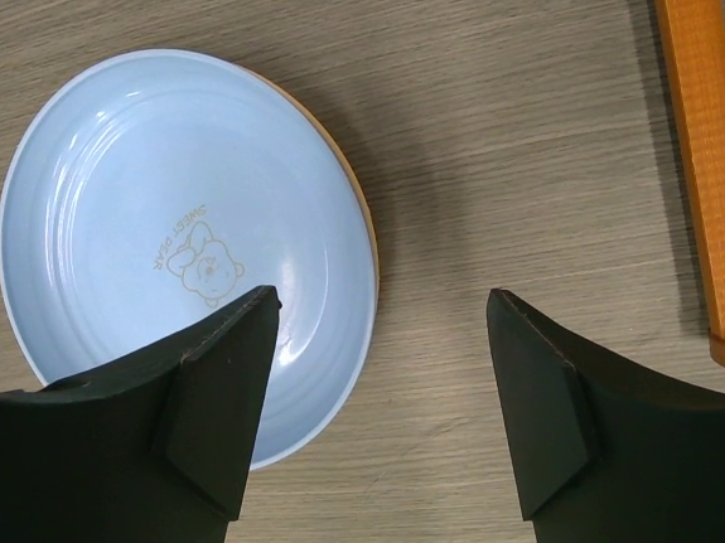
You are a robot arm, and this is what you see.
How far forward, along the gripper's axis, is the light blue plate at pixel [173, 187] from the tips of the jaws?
About 9.7 centimetres along the axis.
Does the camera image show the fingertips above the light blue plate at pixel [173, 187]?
No.
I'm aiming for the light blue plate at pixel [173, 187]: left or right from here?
Left, that's it.
